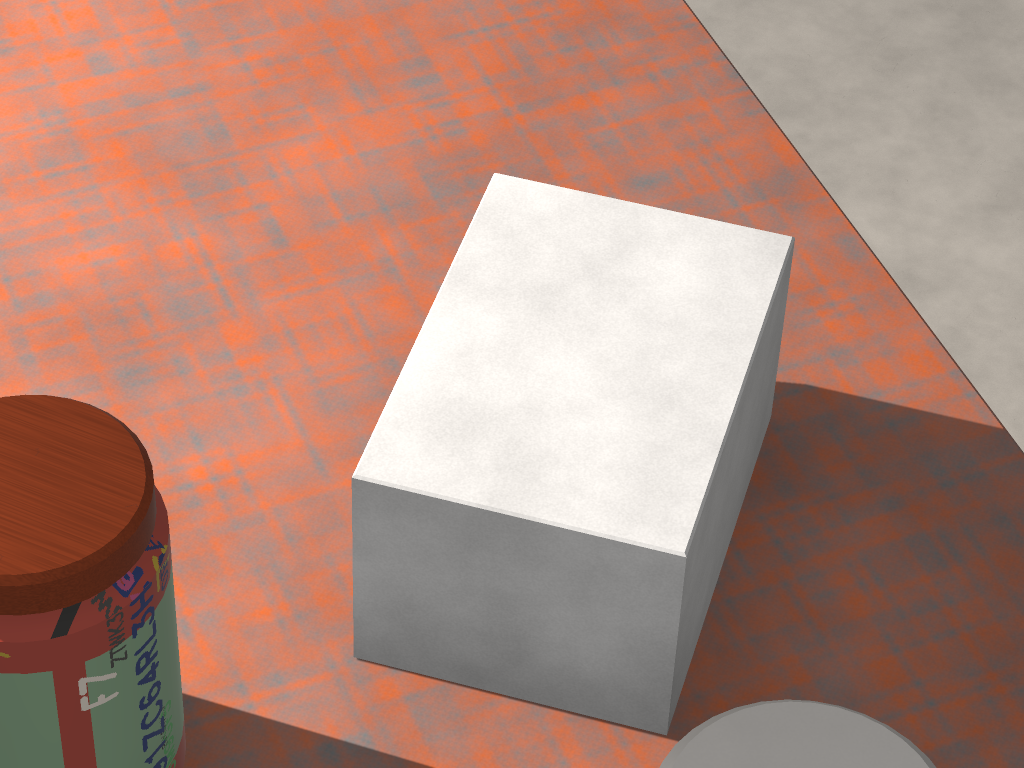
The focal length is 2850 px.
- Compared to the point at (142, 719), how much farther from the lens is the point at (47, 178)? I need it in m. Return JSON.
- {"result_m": 0.232}
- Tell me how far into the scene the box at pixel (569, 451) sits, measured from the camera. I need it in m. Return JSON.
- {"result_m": 0.796}
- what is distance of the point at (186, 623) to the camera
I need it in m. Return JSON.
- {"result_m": 0.850}
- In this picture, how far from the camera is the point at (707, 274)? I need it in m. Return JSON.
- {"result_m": 0.851}
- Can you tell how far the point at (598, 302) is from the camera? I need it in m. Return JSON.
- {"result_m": 0.840}
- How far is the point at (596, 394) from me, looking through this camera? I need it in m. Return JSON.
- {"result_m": 0.813}
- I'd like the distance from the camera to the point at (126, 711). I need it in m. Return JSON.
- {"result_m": 0.752}
